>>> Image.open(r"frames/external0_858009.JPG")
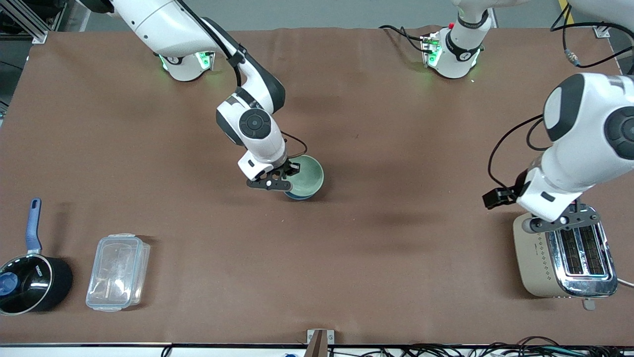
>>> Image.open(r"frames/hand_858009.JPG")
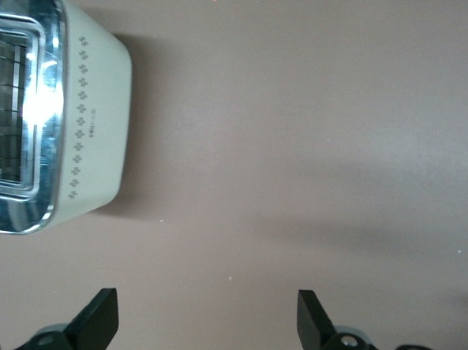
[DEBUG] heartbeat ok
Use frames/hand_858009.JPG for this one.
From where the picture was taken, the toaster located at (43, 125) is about 11.3 in away.
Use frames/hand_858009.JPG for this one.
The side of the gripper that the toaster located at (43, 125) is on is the left.
